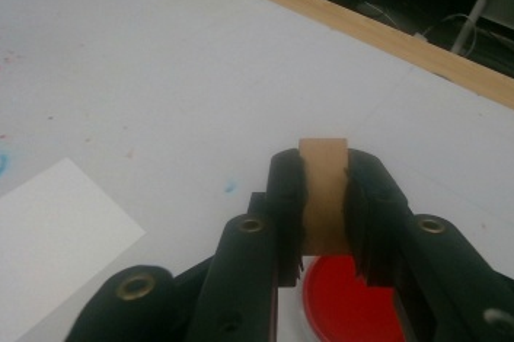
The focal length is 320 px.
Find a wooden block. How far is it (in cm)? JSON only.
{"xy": [323, 192], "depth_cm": 9.5}
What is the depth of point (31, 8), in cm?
39.9
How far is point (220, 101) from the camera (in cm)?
31.9
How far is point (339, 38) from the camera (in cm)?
40.5
